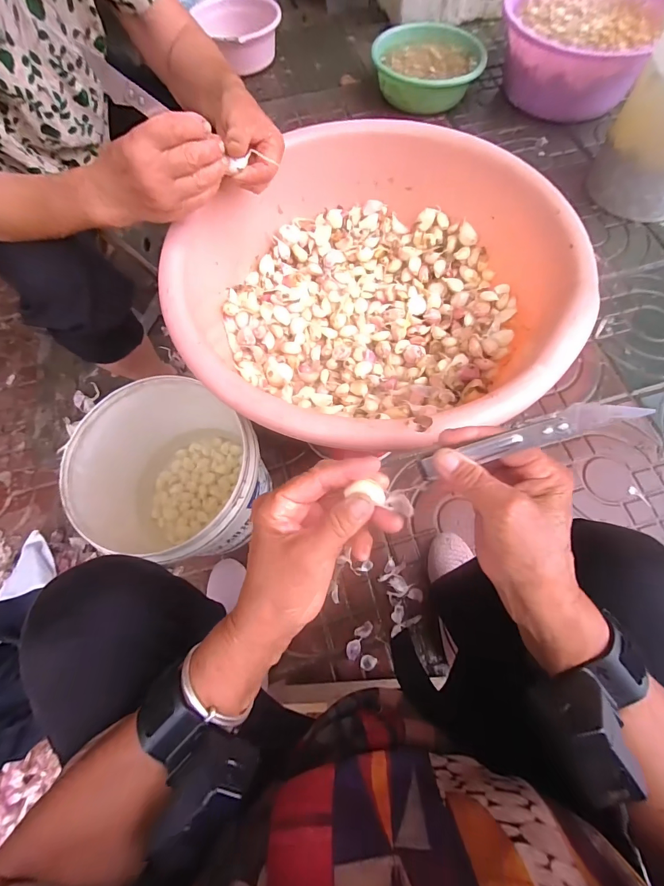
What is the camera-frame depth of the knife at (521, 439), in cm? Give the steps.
Opposite edges: (423, 476), (647, 407)
Physical size across the line of sight ≈ 15.1 cm
Size in pixels = √((647 - 423)² + (476 - 407)²) = 234 px
Focal length ≈ 370 px
Distance from the camera = focal length · physical size / size in pixels = 370 · 15.1 / 234 = 23.9 cm
